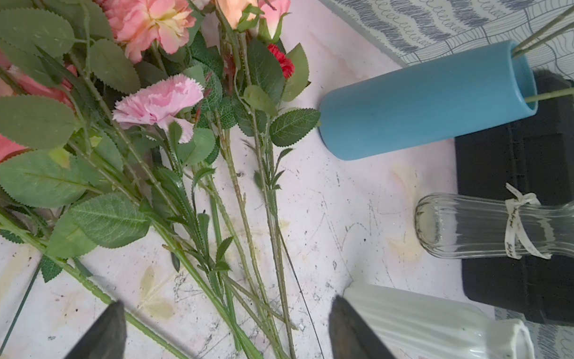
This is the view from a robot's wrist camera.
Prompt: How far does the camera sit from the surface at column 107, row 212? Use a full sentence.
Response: The depth of the surface at column 107, row 212 is 22.1 centimeters.

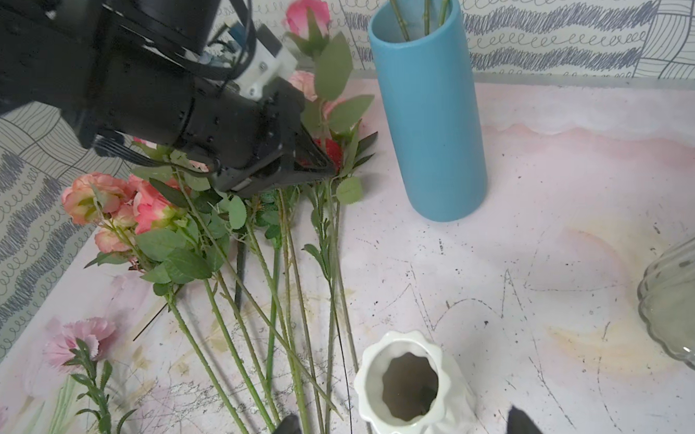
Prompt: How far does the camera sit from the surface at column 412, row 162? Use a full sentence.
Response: The depth of the surface at column 412, row 162 is 34.5 centimeters.

